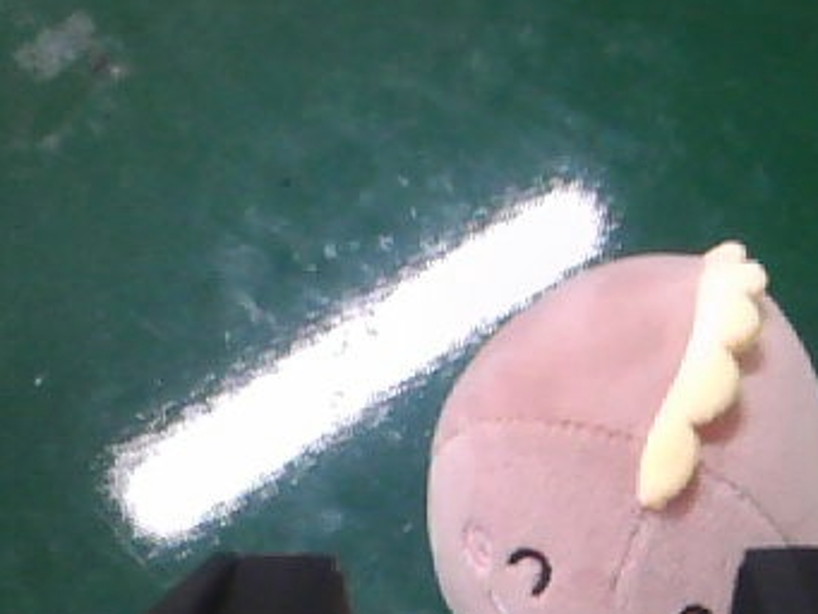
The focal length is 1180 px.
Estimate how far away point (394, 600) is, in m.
0.269
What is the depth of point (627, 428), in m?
0.203
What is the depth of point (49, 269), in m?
0.311
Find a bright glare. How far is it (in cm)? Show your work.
Location: (178, 476)
Endpoints: (123, 512), (603, 213)
Size in pixels = √((603 − 123)² + (512 − 213)²) = 566 px
Actual size ≈ 14.2 cm
Depth = focal length × actual size ÷ size in pixels = 1180 × 14.2 ÷ 566 = 29.6 cm
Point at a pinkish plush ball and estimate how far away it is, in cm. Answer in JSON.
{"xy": [632, 437], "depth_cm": 20.2}
